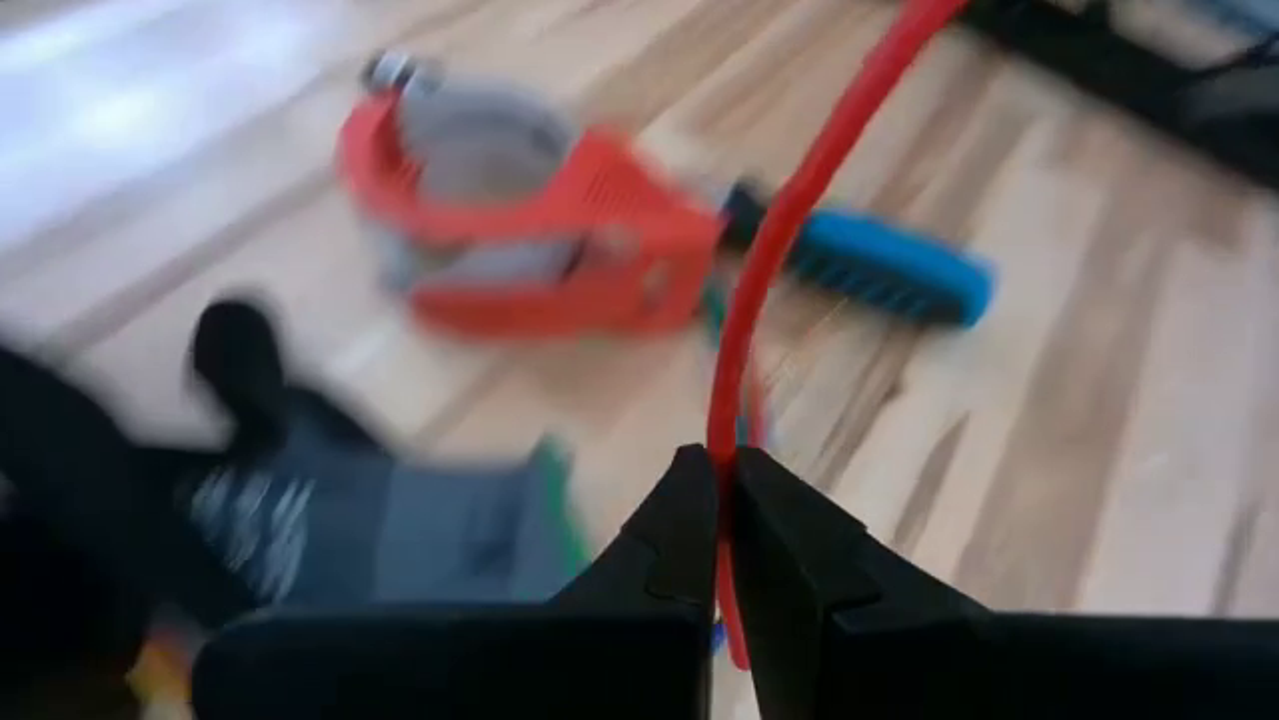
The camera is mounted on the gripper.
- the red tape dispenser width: 12.8 cm
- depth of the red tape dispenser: 21.1 cm
